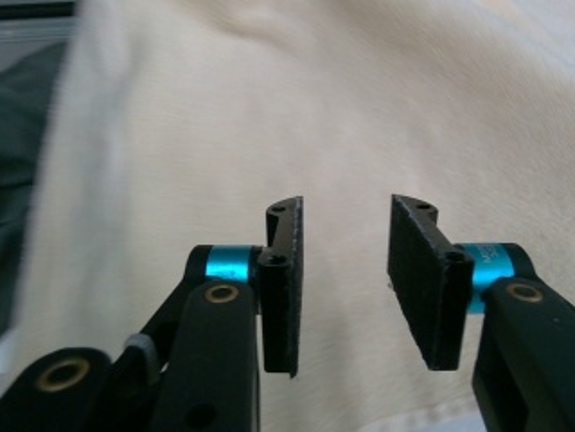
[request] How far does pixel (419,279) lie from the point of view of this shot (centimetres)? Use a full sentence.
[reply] Relative to the camera, pixel (419,279) sits at a depth of 8.5 cm.
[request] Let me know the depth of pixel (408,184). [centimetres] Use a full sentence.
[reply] Pixel (408,184) lies at roughly 19.7 cm from the camera.
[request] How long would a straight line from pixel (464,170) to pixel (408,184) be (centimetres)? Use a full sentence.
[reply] Pixel (408,184) lies at a distance from pixel (464,170) of about 3.4 cm.
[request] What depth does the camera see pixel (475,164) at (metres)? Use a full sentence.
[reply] The estimated depth of pixel (475,164) from the camera is 0.205 m.
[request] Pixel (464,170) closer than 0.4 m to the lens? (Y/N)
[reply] Y
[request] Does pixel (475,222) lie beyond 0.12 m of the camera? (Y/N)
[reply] Y
